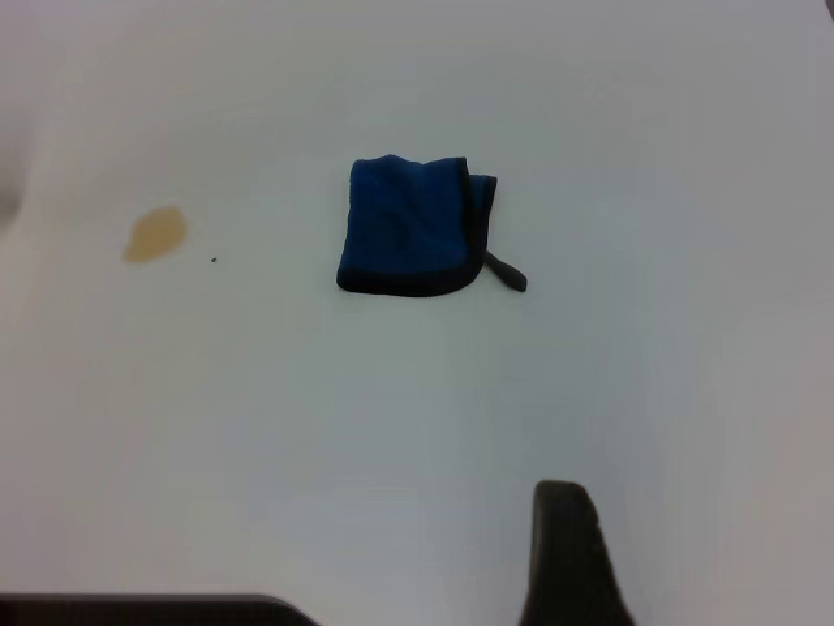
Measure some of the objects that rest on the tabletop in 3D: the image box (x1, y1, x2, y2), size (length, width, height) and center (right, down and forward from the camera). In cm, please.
- blue folded cloth: [338, 155, 526, 297], [13.2, 11.6, 1.8], [1.2, -6.5, 59.3] cm

